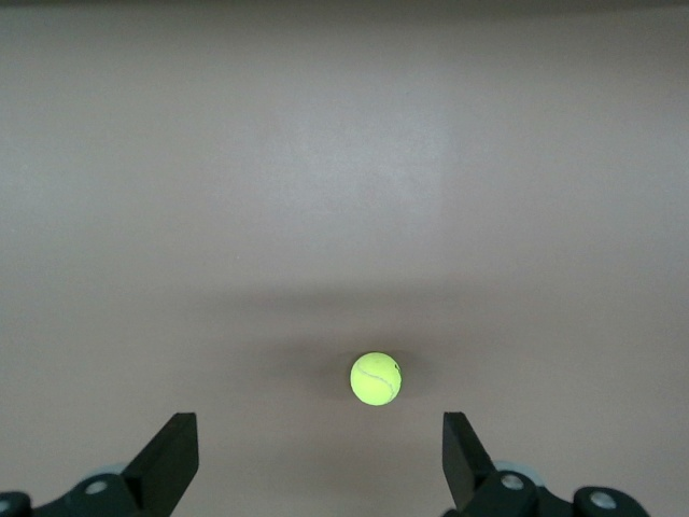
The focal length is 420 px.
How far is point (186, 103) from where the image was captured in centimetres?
45.8

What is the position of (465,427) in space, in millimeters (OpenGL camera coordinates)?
(39, -54, -137)

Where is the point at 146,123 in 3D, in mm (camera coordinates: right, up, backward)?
(-223, 155, -461)

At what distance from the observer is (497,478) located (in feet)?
0.345

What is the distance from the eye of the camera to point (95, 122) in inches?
18.16

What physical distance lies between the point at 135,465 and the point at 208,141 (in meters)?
0.408

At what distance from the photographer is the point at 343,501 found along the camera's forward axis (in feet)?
1.671

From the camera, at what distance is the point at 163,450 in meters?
0.123

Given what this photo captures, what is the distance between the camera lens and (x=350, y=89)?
0.453 metres

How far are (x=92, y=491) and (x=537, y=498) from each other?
10.3 cm

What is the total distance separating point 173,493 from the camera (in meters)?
0.129

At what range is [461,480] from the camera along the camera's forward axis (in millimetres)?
120

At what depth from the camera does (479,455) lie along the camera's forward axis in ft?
0.390

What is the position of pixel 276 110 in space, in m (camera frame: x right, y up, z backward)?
(-0.079, 0.168, -0.457)
